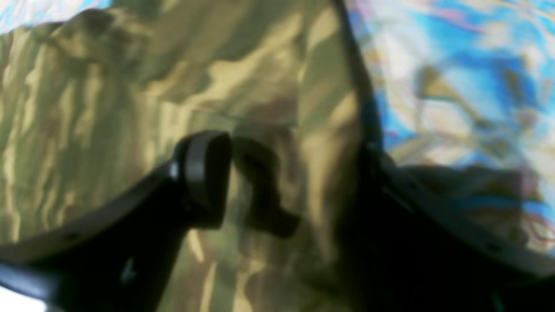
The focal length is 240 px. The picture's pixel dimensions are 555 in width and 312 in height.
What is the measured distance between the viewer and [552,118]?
83 mm

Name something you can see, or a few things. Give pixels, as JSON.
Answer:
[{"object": "camouflage cloth", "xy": [260, 86]}]

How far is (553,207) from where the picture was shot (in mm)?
84
